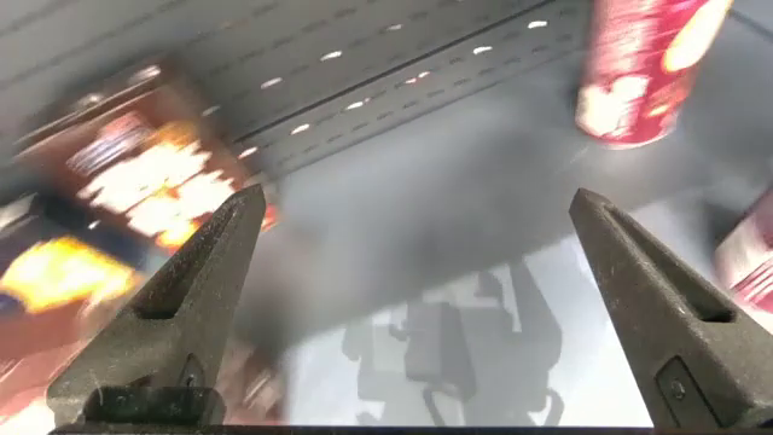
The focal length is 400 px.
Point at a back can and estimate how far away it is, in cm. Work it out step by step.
Position in the image: (639, 61)
Edges: (588, 58), (694, 77)
Size in pixels = √((694 − 588)² + (77 − 58)²) = 108 px
Real size ≈ 6.5 cm
Depth = focal length × real size / size in pixels = 400 × 6.5 / 108 = 24.1 cm
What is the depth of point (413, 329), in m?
0.263
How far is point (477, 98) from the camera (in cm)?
35.7
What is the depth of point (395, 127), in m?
0.363
